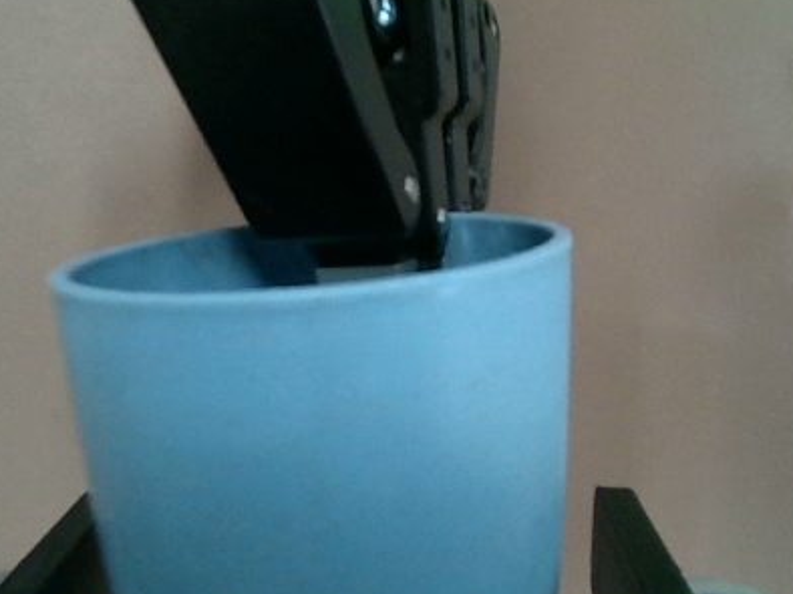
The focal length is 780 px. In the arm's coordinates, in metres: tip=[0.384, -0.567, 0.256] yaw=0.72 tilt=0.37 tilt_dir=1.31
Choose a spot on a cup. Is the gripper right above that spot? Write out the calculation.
Cup: pixel (333, 492)
Going straight down, the gripper lands at: (361, 533)
Error right in the image ≈ -0.018 m
Error up in the image ≈ 0.021 m
Image right, in the arm's axes = (cos(yaw), sin(yaw)) = (cos(0.72), sin(0.72)) = (0.752, 0.659)
Image up, in the arm's axes = (-sin(yaw), cos(yaw)) = (-0.659, 0.752)
Move = error right * image right + error up * image up = -0.018 * (0.752, 0.659) + 0.021 * (-0.659, 0.752) = (-0.027, 0.004) m
Target = tip + move = (0.384, -0.567) + (-0.027, 0.004) = (0.357, -0.563) m
Distance to move = sqrt((-0.027)^2 + 0.004^2) = 0.027 m
Lined up (within 0.02 m)? 0.027 >= 0.02, so no
